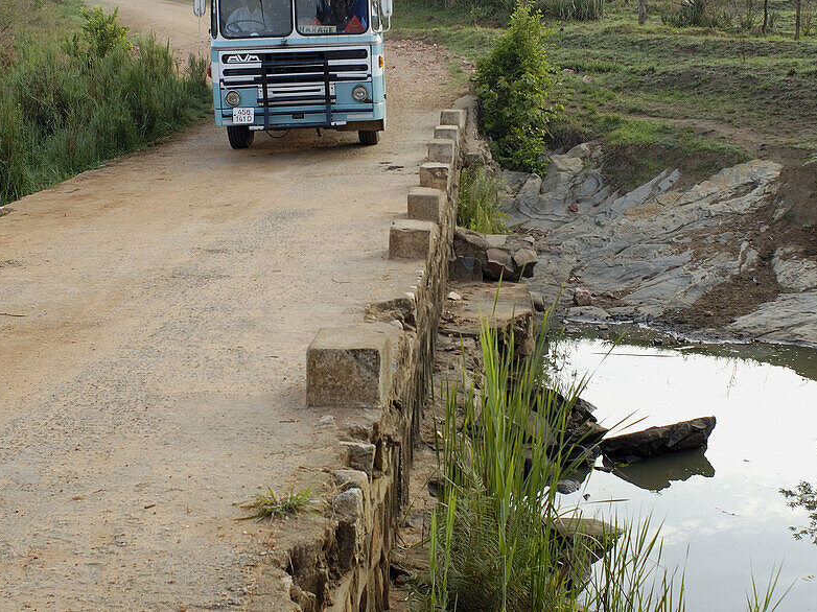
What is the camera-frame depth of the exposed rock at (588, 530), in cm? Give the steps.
Opposite edges: (552, 526), (622, 532)
Real span across the line of sight ≈ 39.0 cm
Apparent span = sqrt((622 - 552)^2 + (532 - 526)^2) = 70 px
Focal length ≈ 950 px
Distance = focal length * real span / apparent span = 950 * 39.0 / 70 = 529.3 cm
